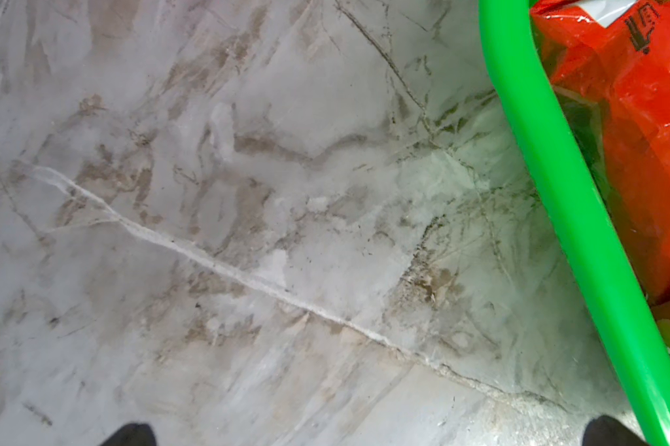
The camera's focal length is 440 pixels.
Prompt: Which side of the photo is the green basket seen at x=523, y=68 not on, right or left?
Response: Left

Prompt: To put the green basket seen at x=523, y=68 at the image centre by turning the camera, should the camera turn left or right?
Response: Right

